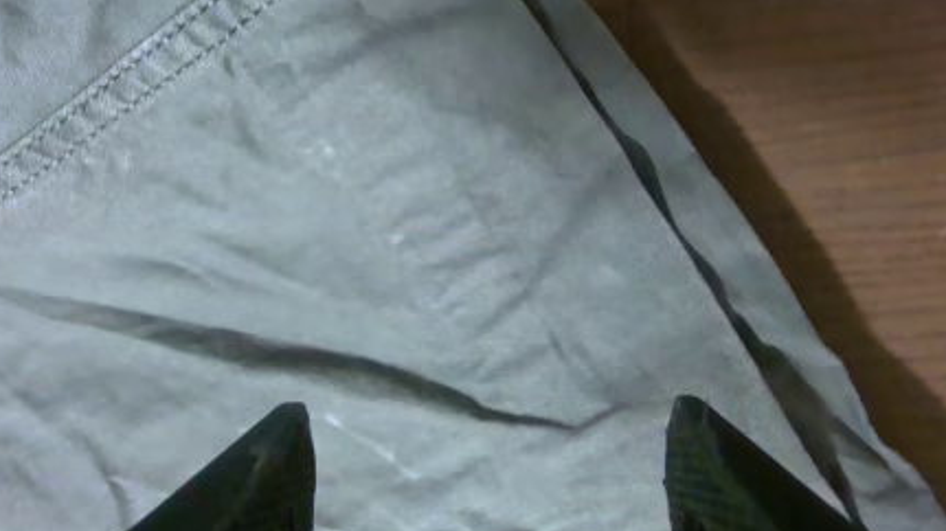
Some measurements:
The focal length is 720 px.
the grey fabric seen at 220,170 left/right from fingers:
69 millimeters left
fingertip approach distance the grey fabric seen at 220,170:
98 millimeters
